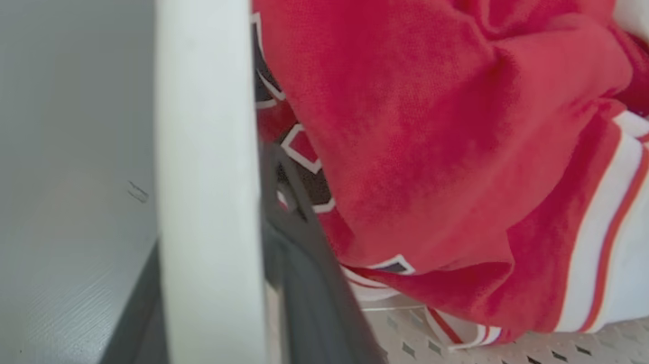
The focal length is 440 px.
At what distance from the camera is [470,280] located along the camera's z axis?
0.17m

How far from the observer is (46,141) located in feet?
0.68

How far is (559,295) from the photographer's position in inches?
7.10

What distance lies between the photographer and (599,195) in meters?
0.17

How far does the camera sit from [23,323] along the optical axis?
0.21m

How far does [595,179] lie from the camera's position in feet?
0.53

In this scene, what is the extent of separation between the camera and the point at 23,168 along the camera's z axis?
8.18 inches
